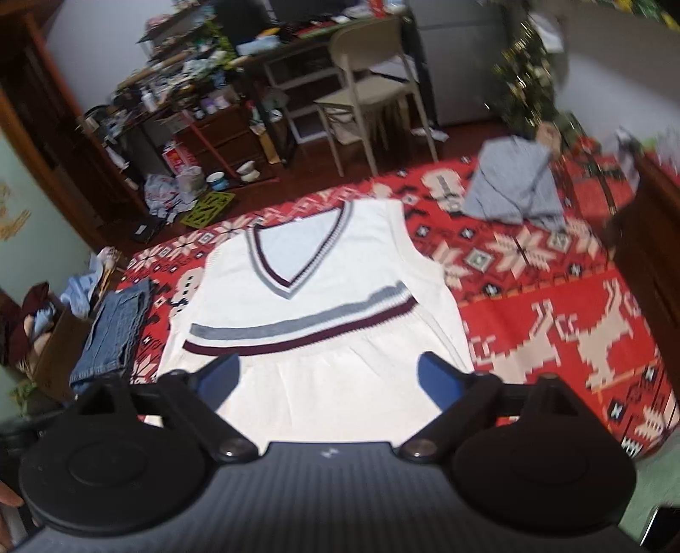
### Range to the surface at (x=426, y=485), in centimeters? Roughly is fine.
4 centimeters or so.

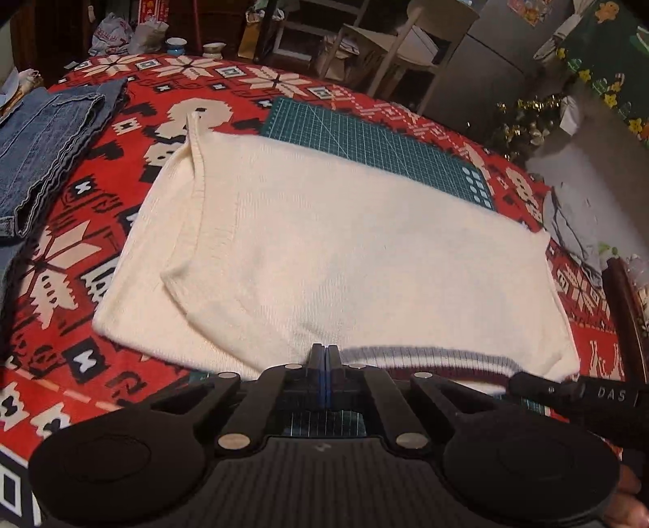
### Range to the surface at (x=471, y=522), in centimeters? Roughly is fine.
3 centimeters or so.

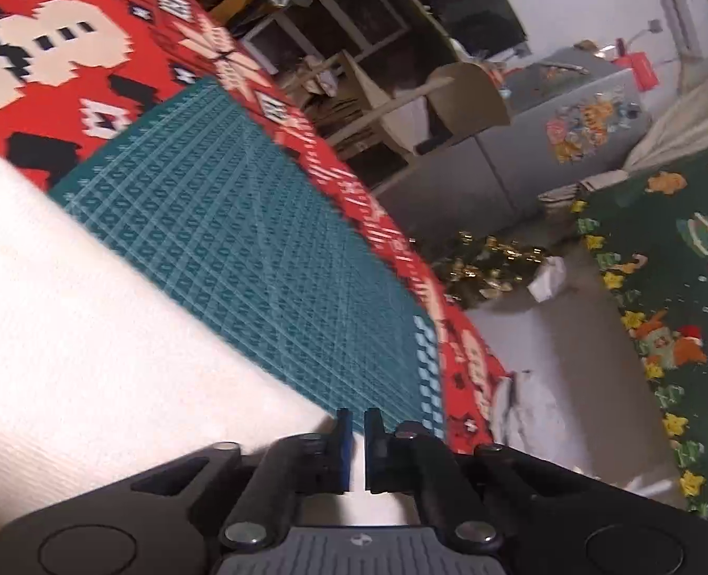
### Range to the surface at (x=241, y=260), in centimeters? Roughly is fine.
19 centimeters or so.

